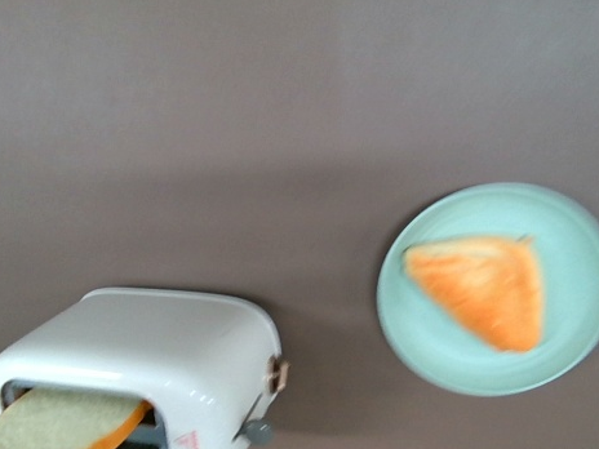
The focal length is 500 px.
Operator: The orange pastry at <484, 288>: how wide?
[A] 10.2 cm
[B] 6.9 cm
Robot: A
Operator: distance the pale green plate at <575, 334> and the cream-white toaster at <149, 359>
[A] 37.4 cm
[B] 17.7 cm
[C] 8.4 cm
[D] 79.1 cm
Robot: A
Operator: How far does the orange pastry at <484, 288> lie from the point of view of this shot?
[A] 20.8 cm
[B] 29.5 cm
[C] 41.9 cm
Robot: C
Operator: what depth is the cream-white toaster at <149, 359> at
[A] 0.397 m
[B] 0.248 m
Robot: A
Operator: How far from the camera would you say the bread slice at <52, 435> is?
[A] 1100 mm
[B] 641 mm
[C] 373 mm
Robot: C
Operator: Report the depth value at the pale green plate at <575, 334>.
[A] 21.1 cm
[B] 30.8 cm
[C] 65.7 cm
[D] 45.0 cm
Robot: D
